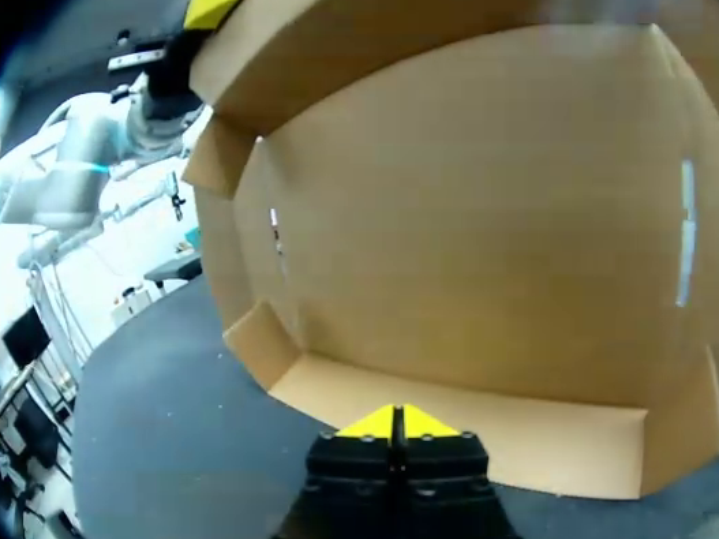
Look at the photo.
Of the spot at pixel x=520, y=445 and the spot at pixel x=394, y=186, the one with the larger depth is the spot at pixel x=394, y=186.
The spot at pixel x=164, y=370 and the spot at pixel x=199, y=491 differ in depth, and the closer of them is the spot at pixel x=199, y=491.
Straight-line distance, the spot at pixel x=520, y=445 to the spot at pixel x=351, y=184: 135 millimeters.
